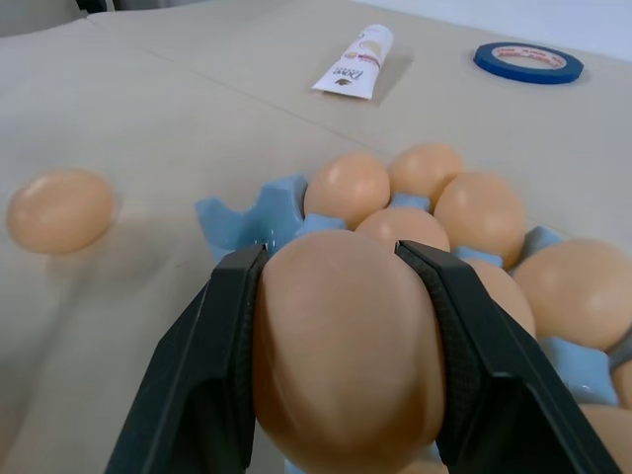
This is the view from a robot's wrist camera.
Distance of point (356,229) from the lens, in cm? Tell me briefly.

The image puts point (356,229) at a depth of 16.9cm.

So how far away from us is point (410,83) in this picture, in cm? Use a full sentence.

As far as I can tell, point (410,83) is 39.1cm from the camera.

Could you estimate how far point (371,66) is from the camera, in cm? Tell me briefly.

The camera is separated from point (371,66) by 38.2cm.

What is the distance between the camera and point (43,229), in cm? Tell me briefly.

The distance between the lens and point (43,229) is 18.4cm.

